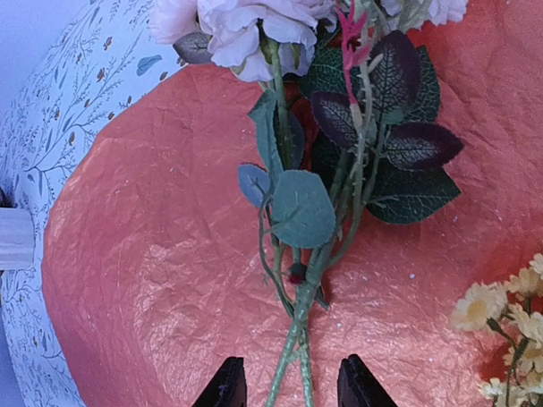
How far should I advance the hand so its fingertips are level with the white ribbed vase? For the fingertips to be even with the white ribbed vase, the arm must advance 19.3 cm.
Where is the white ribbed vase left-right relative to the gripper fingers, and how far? With respect to the gripper tips, the lateral displacement of the white ribbed vase is 33.9 cm to the left.
